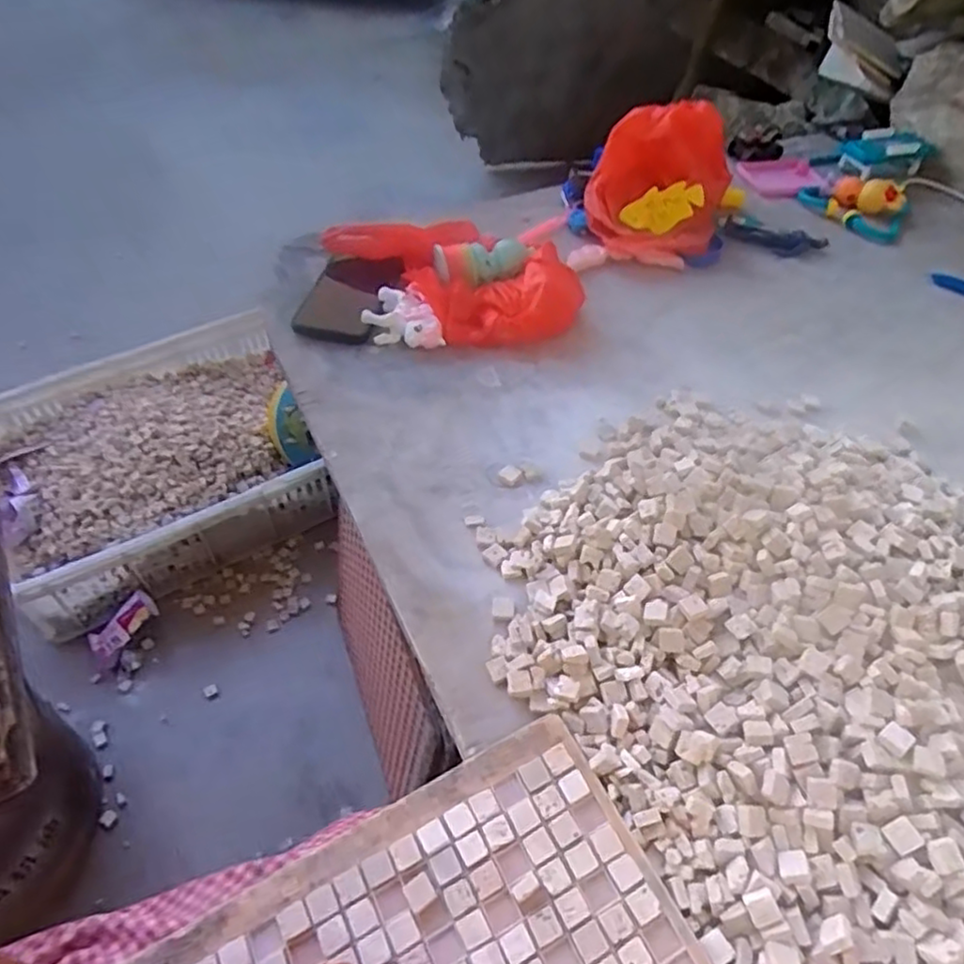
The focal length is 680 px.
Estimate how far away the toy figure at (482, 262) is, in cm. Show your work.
Edges: (432, 261), (532, 252)
Real size ≈ 11.0 cm
Apparent size = √((532 - 432)² + (261 - 252)²) = 100 px
Depth = focal length × real size / apparent size = 680 × 11.0 / 100 = 74.8 cm
